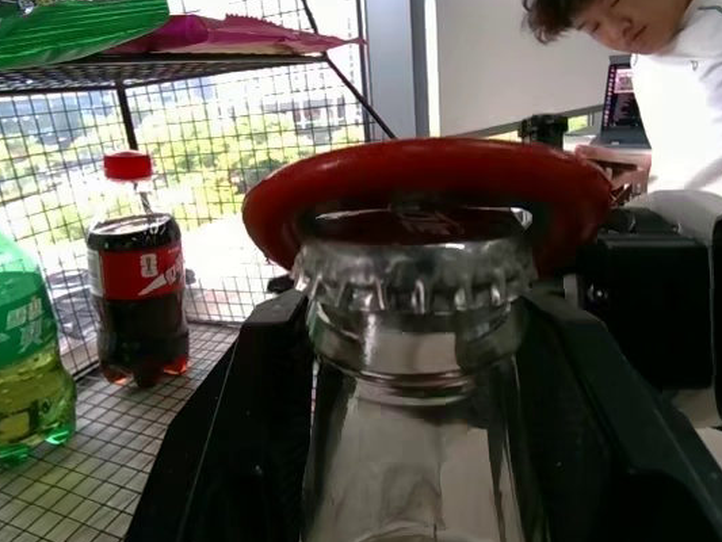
which one is more distant the crown cap near (413,281) or the person near (684,38)
the person
which one is more distant the spot at pixel (193,401) or the spot at pixel (104,324)
the spot at pixel (104,324)
which one is more distant the spot at pixel (117,317) or the spot at pixel (428,186)
the spot at pixel (117,317)
which one is more distant the spot at pixel (676,237) or the spot at pixel (389,411)
the spot at pixel (676,237)
Estimate the distance between the camera and the spot at pixel (306,342). Round it. Spell it out.
nine centimetres
